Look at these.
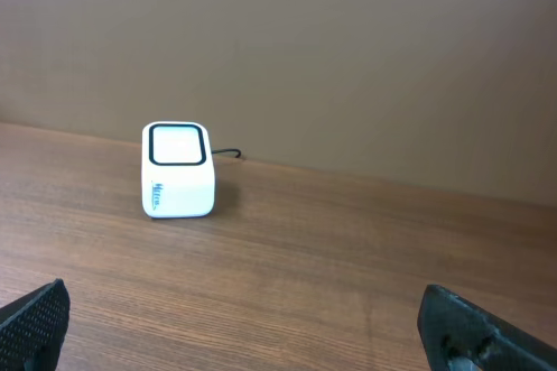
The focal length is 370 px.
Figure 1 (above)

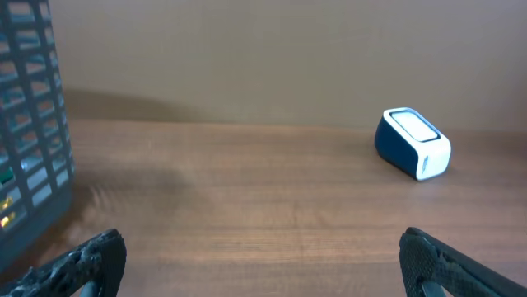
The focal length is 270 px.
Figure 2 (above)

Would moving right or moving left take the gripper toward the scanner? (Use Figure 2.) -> right
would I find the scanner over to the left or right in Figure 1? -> left
